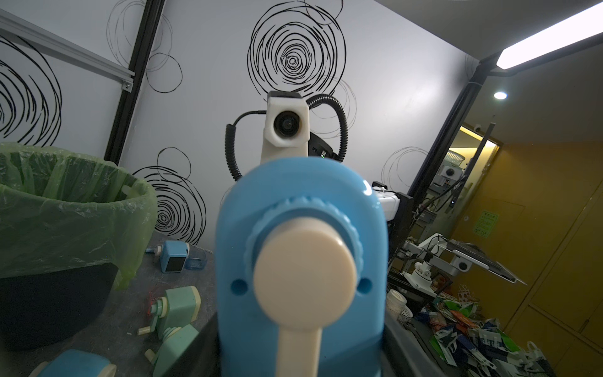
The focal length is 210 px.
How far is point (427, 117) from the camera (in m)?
0.73
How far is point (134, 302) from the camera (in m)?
0.46
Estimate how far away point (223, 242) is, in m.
0.07
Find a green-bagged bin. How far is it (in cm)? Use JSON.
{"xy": [78, 210], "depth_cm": 27.7}
